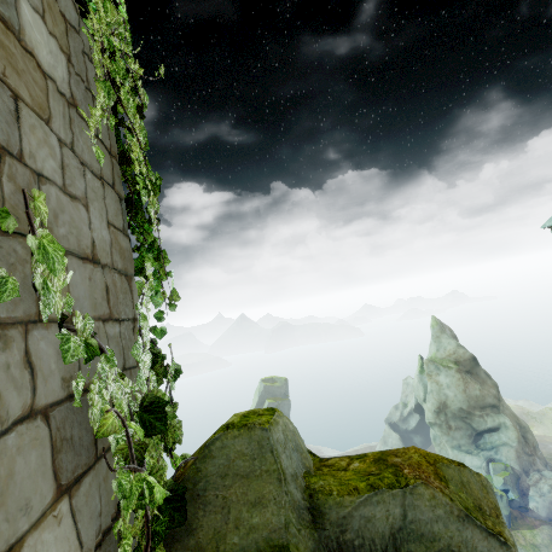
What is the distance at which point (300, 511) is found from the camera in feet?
7.96

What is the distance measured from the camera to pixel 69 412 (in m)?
1.86

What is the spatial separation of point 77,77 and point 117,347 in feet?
6.27

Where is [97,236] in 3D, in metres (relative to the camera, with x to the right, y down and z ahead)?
(-1.17, -0.27, 2.61)

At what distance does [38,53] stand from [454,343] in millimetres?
75009

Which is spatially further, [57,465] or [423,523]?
[423,523]

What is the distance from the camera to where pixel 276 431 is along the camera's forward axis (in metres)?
2.62

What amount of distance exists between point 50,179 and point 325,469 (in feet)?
8.48

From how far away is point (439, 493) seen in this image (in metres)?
2.46

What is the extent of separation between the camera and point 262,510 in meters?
2.35

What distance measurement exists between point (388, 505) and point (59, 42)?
3.60 metres

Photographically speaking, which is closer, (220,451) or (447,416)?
(220,451)

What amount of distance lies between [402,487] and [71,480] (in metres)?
1.88

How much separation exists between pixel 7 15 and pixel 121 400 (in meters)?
2.02

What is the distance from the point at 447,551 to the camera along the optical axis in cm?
235

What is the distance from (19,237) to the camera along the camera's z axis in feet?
5.44

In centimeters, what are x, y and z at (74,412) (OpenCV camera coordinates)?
(-94, 63, 192)

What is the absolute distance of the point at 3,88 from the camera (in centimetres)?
170

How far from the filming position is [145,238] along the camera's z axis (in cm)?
368

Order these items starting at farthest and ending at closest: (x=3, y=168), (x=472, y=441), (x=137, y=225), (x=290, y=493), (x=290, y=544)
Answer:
(x=472, y=441) > (x=137, y=225) > (x=290, y=493) > (x=290, y=544) > (x=3, y=168)

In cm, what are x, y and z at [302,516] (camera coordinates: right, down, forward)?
(17, 145, 242)

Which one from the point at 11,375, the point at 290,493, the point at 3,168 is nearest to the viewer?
the point at 11,375

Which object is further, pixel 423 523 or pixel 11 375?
pixel 423 523
